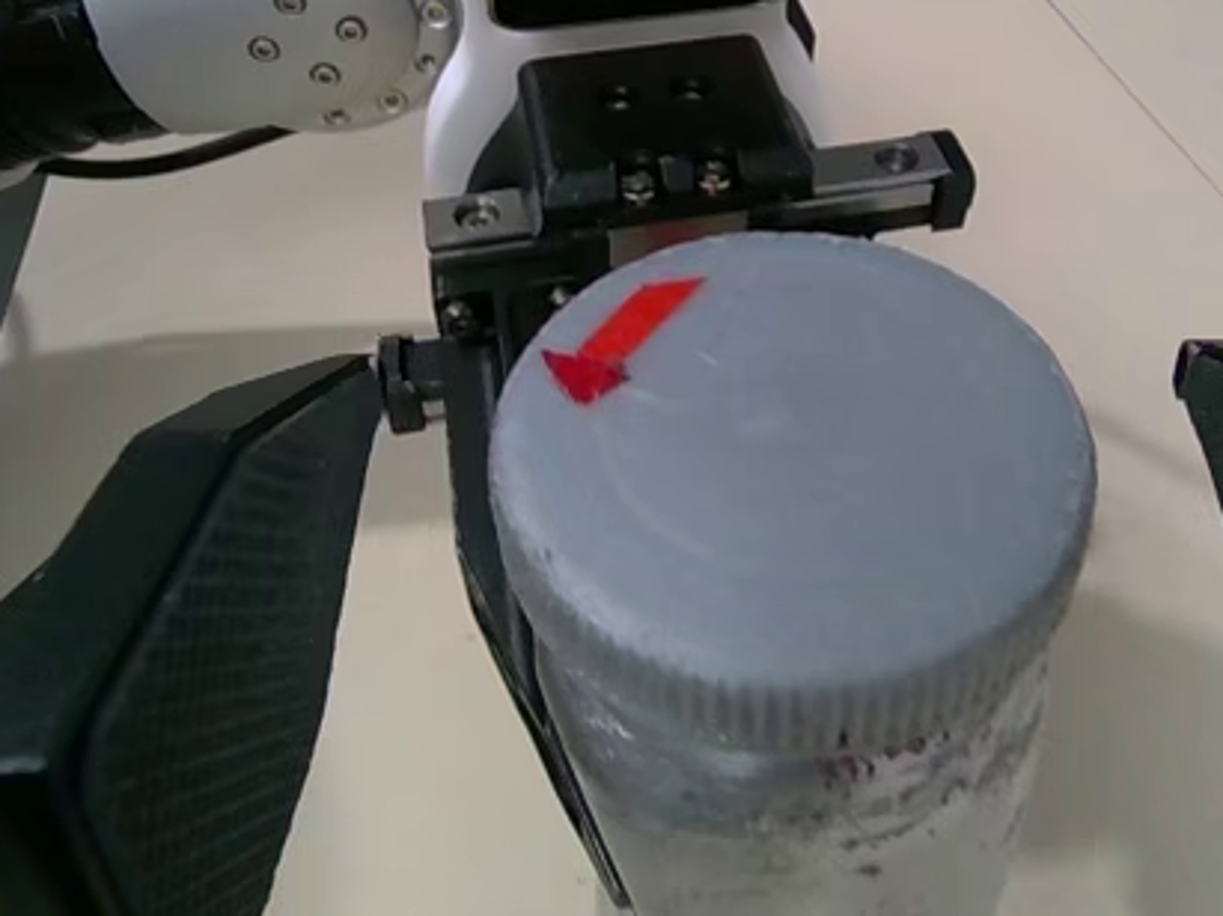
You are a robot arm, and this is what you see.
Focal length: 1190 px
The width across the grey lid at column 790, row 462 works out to 0.05 m.
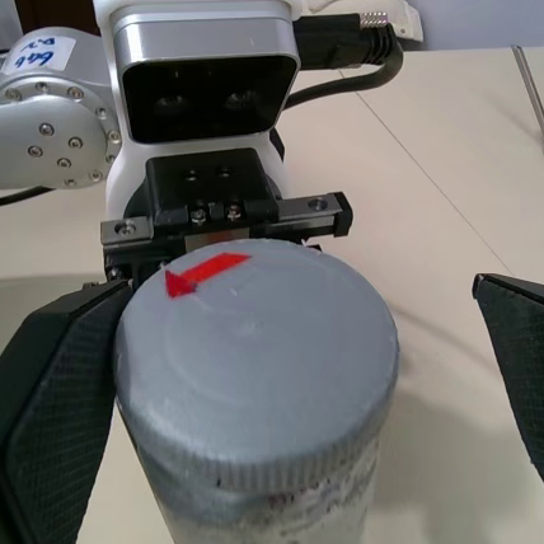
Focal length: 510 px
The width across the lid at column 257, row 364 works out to 0.05 m.
